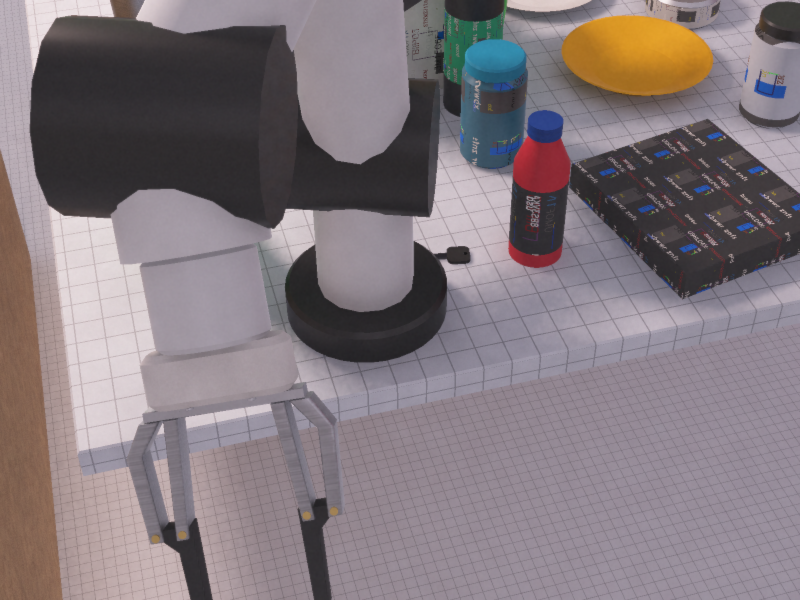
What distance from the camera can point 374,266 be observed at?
101.3cm

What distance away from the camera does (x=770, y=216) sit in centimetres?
114.0

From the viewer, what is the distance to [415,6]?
1.28 metres

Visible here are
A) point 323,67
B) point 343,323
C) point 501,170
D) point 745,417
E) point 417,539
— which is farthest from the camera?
point 745,417

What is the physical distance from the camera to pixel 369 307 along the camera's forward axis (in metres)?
1.04

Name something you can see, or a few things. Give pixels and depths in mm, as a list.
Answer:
- jar (773, 68): 1242 mm
- box (692, 206): 1152 mm

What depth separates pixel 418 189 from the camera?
93.5 centimetres

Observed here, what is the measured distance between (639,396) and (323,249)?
3.391ft

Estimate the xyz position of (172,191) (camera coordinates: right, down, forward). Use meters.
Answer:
(-0.115, -0.055, 0.629)

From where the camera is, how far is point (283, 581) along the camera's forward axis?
169.5 cm

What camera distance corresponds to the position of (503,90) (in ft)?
3.87

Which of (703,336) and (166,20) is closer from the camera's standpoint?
(166,20)

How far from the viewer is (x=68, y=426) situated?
190.5cm

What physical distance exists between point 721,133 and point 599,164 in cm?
13.6

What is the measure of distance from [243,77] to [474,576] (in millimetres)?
1202

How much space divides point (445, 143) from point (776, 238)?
0.35 metres

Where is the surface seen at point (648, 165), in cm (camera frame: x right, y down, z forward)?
(23.9, -12.9, 119.9)

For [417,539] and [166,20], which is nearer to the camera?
[166,20]
